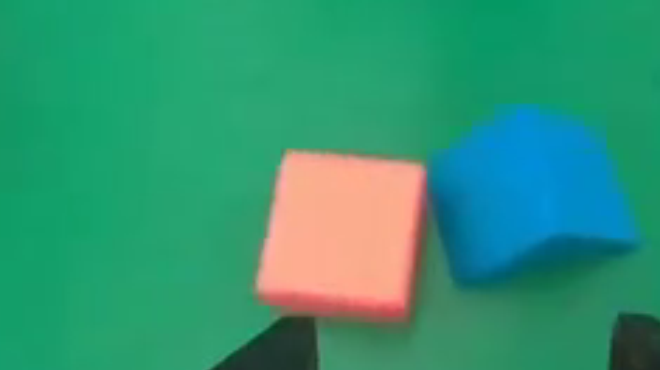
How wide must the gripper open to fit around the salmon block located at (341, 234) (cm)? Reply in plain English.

From the image, the width of the salmon block located at (341, 234) is estimated at 3.1 centimetres.

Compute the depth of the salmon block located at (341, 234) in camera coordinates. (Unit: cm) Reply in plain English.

The distance from the camera to the salmon block located at (341, 234) is 18.1 centimetres.

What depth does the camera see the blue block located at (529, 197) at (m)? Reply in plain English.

The camera is separated from the blue block located at (529, 197) by 0.178 metres.

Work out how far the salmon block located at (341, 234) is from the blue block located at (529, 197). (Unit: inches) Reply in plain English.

The distance of the salmon block located at (341, 234) from the blue block located at (529, 197) is about 1.5 inches.

